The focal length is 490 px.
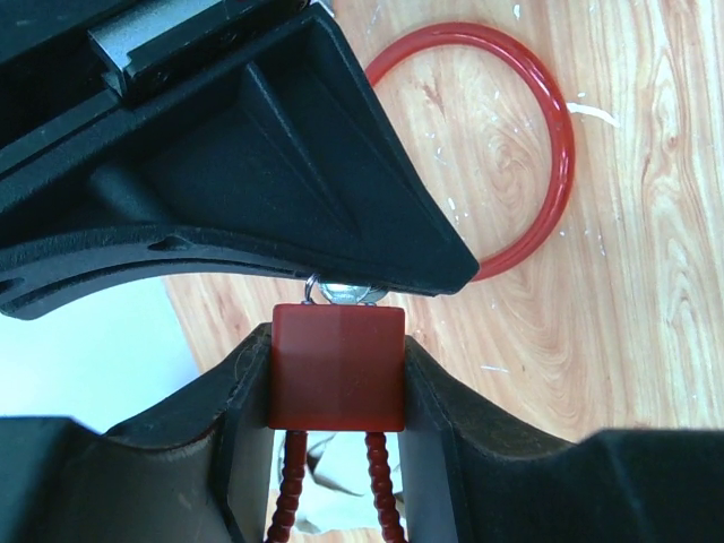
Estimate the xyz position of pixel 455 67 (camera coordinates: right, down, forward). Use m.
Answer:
(0.060, -0.131, 0.317)

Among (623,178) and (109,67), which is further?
(623,178)

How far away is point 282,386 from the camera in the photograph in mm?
115

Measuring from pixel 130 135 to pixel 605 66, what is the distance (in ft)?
0.850

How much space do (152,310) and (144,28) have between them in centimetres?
65.4

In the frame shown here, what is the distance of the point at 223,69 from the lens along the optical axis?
4.07 inches

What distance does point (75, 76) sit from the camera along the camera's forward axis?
3.71 inches

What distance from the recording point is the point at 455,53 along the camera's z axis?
31.4 centimetres

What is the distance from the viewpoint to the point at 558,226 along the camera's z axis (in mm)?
313

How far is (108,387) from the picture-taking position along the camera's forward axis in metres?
0.630

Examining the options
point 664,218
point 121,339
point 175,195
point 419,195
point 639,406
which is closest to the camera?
point 175,195

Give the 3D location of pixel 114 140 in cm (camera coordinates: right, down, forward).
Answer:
(-4.9, -2.6, 9.4)

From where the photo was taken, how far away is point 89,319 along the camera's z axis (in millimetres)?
622

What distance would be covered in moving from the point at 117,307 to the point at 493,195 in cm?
53.7

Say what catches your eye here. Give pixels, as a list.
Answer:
- tiny silver key [347,293]

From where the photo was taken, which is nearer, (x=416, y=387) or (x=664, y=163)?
(x=416, y=387)

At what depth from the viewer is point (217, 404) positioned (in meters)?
0.084

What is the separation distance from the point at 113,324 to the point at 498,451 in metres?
0.684
